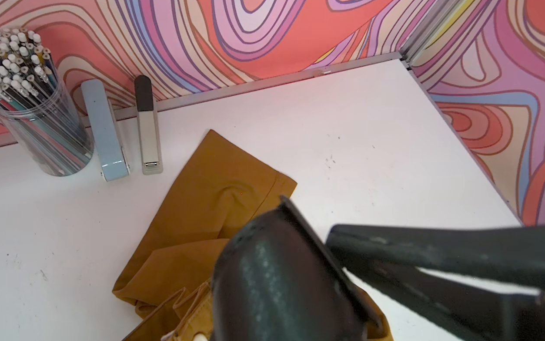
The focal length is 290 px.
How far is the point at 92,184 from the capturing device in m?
0.42

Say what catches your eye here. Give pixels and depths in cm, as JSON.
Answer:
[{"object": "cream stapler", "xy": [147, 129], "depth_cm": 44.8}, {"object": "pale blue stapler", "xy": [106, 134], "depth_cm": 41.0}, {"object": "belt", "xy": [281, 315], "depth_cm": 6.9}]

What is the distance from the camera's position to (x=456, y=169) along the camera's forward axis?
2.159 feet

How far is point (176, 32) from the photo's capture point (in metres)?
0.46

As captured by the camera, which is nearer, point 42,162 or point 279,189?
point 42,162

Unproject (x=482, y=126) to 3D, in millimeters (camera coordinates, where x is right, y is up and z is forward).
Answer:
(451, 88, 721)

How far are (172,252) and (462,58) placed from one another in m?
0.73

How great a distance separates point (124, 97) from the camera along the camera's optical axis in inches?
19.70

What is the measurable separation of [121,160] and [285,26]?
376mm

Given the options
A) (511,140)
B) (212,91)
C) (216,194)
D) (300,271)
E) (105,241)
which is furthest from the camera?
(511,140)

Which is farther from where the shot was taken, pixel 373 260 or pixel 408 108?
pixel 408 108

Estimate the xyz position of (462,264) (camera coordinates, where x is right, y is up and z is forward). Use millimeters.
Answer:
(45, -21, 78)

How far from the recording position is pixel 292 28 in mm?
578

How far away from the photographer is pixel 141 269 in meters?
0.36

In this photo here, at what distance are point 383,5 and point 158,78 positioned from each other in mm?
475

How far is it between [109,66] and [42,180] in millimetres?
197

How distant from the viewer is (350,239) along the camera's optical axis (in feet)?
0.30

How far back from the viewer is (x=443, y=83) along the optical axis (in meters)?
0.78
